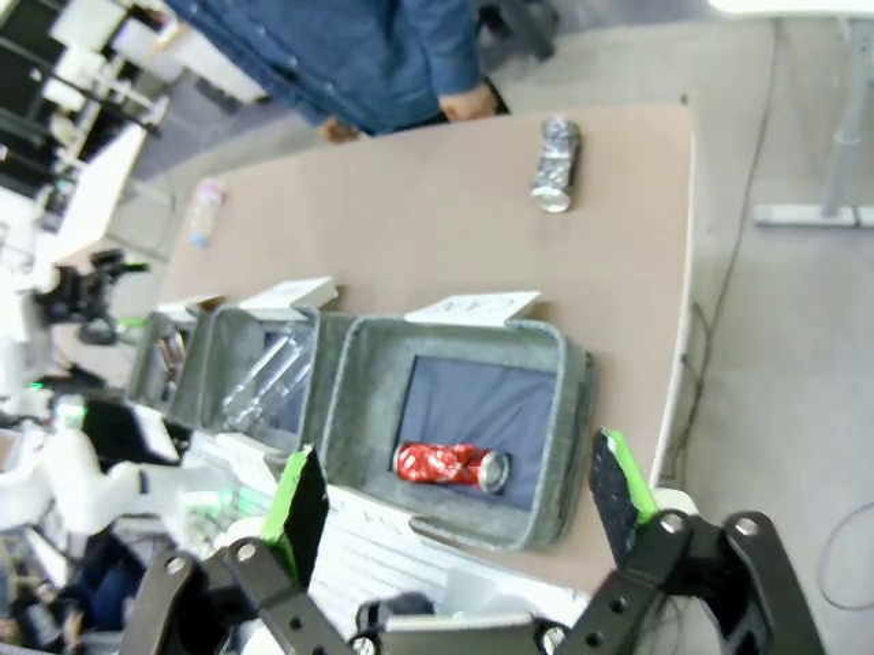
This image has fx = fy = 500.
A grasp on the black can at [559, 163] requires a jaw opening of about 4.3 cm.
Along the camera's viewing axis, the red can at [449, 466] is 54.9 cm out.
